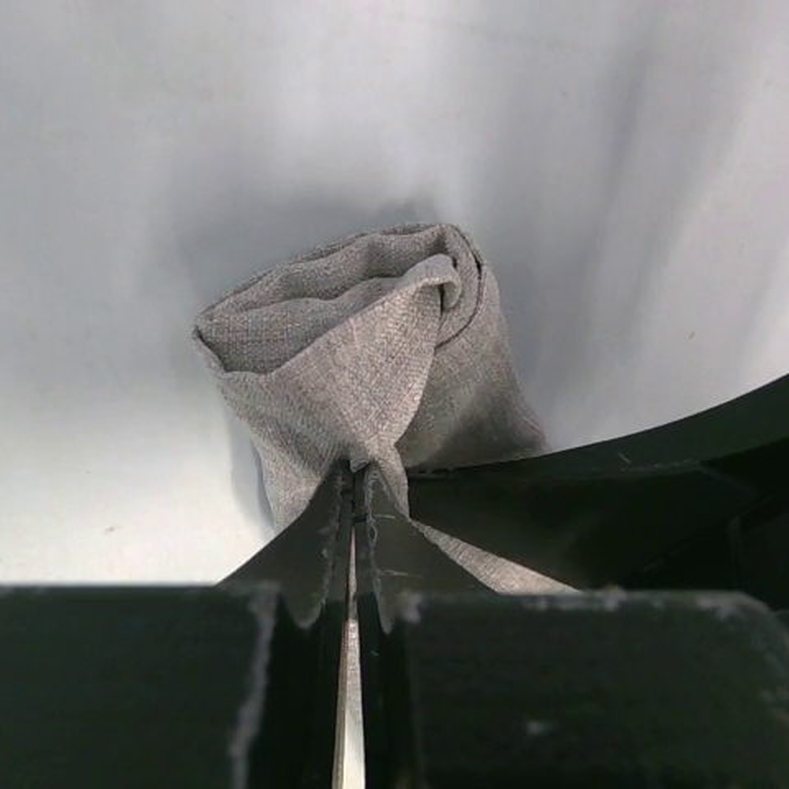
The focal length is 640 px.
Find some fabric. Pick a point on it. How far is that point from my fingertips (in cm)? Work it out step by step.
Where the fingertips would meet: at (351, 467), depth ≈ 14.9 cm
Fabric: at (360, 352), depth ≈ 13.5 cm
Ahead = object depth − fingertip depth = 13.5 − 14.9 = -1.4 cm
Right of the fingertips ≈ 0.2 cm
Down from the fingertips ≈ -2.6 cm
Distance = √(ahead² + right² + down²) = √((-1.4)² + 0.2² + (-2.6)²) = 3.0 cm
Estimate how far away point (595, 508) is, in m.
0.162
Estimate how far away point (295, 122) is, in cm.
14.0
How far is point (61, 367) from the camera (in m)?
0.140
